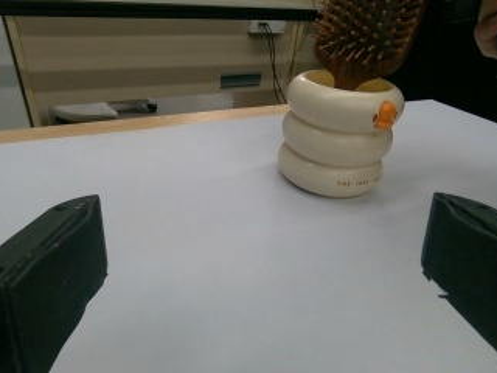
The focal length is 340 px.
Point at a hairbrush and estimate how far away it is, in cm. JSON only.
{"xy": [367, 27], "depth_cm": 27.3}
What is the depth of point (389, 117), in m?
0.27
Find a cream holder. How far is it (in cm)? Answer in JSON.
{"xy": [339, 120], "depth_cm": 27.5}
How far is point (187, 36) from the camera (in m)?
1.39
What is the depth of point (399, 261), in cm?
24.8
